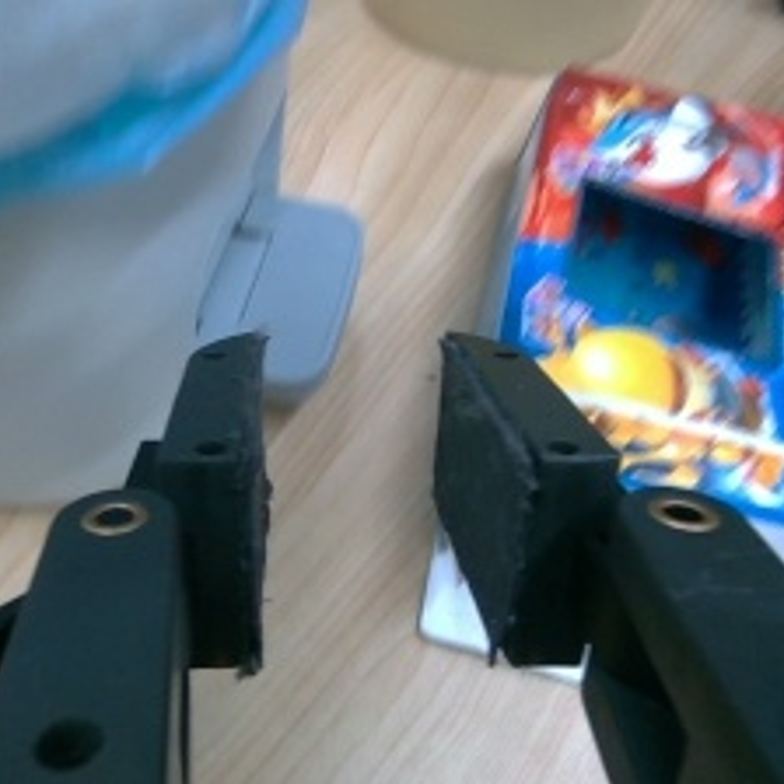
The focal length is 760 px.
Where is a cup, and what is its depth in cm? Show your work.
Location: (530, 36)
Edges: (400, 36), (628, 36)
Size in pixels = 628 - 400 = 228 px
Real size ≈ 9.8 cm
Depth = focal length · real size / size in pixels = 760 · 9.8 / 228 = 32.7 cm
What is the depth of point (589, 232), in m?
0.272
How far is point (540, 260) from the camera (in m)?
0.213
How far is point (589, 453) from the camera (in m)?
0.080
